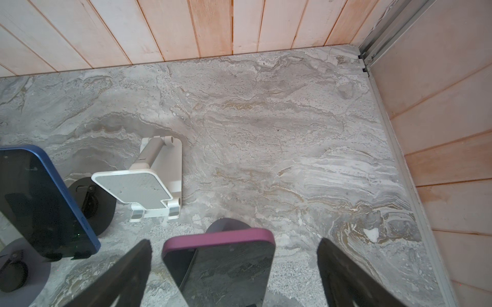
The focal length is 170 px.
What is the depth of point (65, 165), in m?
0.275
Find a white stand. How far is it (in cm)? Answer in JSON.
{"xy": [147, 186], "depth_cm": 19.1}
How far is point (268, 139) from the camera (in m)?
0.284
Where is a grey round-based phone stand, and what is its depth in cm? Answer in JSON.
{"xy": [33, 286], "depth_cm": 23.1}
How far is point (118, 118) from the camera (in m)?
0.295
